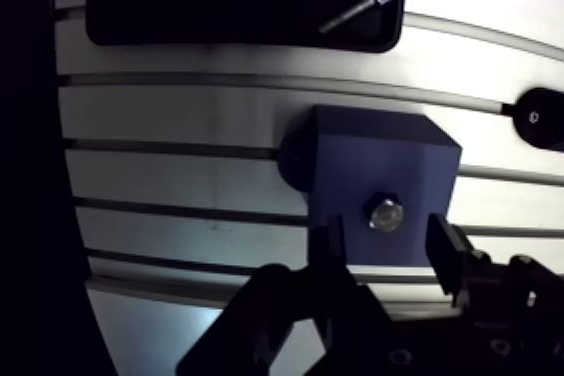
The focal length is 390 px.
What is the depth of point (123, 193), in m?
0.270
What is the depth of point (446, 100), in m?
0.253
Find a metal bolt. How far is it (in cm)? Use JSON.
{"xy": [387, 212], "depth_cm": 19.0}
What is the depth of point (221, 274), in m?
0.304
